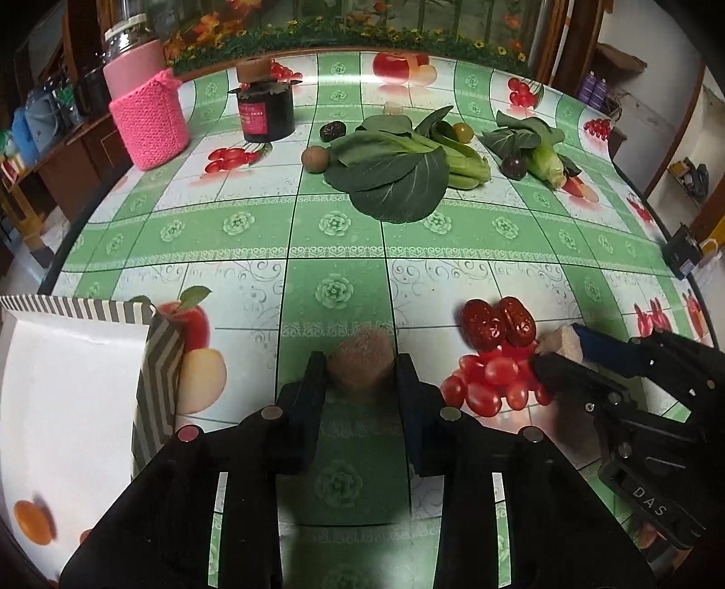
The width across the brownish block works out to 2.6 centimetres.
The estimated depth of the brownish block from the camera is 11.3 centimetres.
Between the striped box and the desk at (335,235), the one more in the foreground is the striped box.
